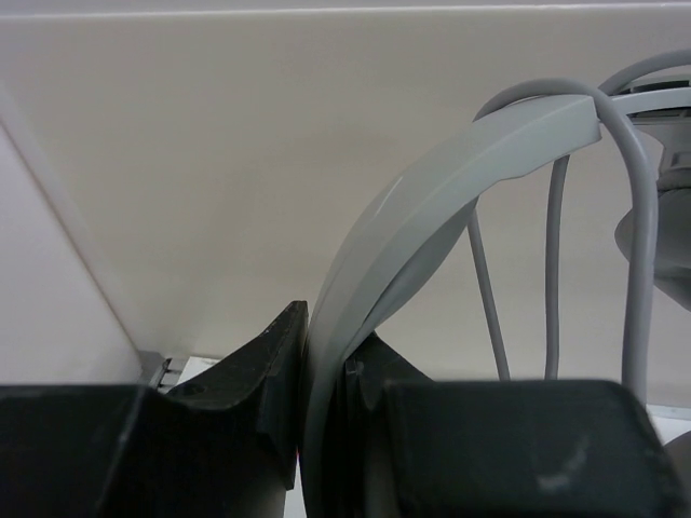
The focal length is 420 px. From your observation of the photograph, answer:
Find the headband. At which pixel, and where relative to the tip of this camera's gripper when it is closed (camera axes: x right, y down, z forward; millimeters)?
(432, 183), offset (24, -34, -57)

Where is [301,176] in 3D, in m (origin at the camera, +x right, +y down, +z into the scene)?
(-0.051, -0.096, 0.459)

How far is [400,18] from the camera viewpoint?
0.345m

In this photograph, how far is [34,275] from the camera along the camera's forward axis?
1.757 feet

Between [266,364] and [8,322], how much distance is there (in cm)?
57.4

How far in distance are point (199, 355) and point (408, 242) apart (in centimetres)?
73.2

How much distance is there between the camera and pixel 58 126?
1.506 ft

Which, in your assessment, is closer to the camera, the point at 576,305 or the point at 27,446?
the point at 27,446

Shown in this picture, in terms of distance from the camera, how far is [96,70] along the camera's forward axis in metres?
0.411

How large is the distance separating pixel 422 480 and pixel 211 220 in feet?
1.726

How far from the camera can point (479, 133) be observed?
95mm

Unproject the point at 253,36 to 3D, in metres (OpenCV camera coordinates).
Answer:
(-0.084, -0.202, 0.369)

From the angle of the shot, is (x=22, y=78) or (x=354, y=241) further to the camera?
(x=22, y=78)

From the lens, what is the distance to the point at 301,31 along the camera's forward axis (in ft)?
1.184

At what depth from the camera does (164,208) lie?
518mm

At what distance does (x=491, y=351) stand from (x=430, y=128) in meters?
0.377

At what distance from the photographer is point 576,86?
0.096 meters

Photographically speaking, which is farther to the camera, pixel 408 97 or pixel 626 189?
pixel 626 189
